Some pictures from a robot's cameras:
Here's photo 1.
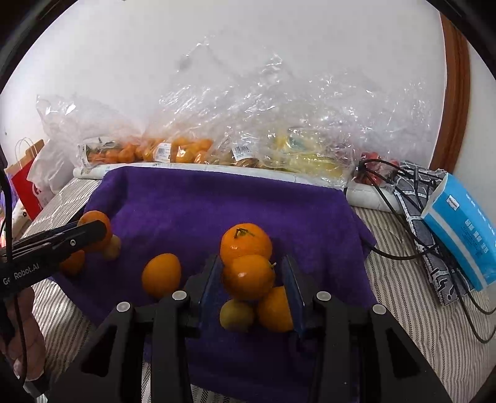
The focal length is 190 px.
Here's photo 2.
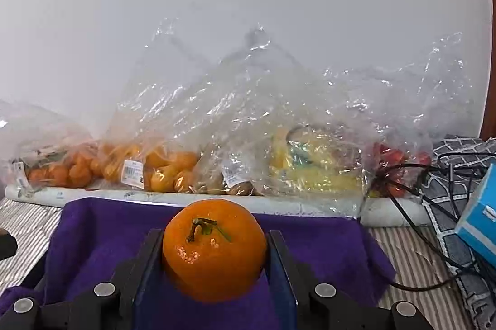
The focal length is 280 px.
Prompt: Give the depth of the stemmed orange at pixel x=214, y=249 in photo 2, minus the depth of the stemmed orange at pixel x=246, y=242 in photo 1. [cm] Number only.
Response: -5.0

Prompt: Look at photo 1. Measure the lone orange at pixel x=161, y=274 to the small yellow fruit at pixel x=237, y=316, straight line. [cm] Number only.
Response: 6.6

